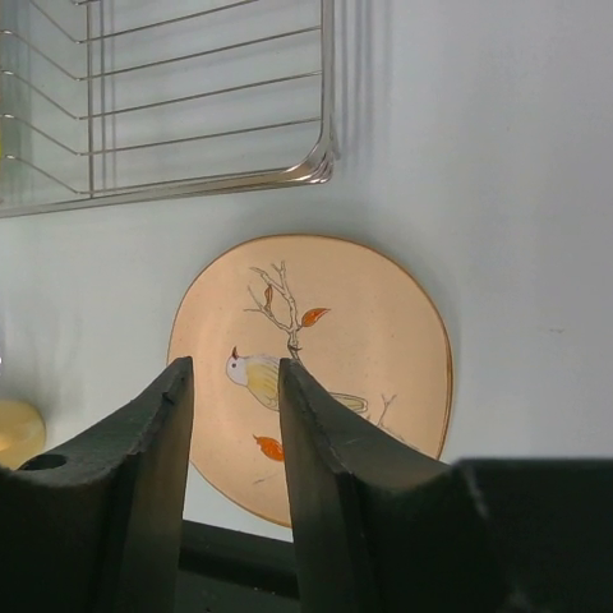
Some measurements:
is the cream floral round plate at (319,300) farther than 90 mm from the gripper fingertips, measured straight-line? Return a boolean.
True
In the picture, would the cream floral round plate at (319,300) be moved right or left to get to the tan-yellow handled mug?
Left
would the gripper's fingertips end up beyond the tan-yellow handled mug after going 50 mm forward? Return a boolean.
False
Determine whether the tan-yellow handled mug is down or up from the cream floral round plate at (319,300) in the image.
Down
